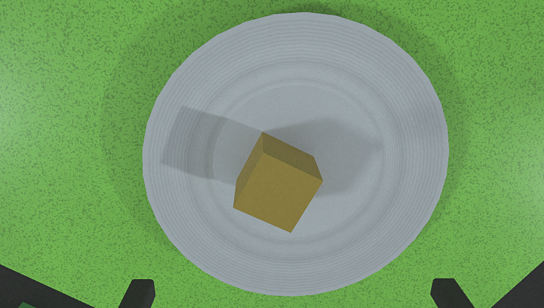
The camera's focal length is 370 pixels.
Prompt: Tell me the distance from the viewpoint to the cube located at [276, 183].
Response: Seen from the camera, the cube located at [276, 183] lies at a depth of 198 millimeters.

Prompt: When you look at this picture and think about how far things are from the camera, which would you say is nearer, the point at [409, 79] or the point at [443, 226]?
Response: In the comparison between the point at [409, 79] and the point at [443, 226], the closer to the camera is the point at [409, 79].

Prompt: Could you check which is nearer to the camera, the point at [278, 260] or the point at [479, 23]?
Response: Depth-wise, of the point at [278, 260] and the point at [479, 23], the nearer is the point at [479, 23].

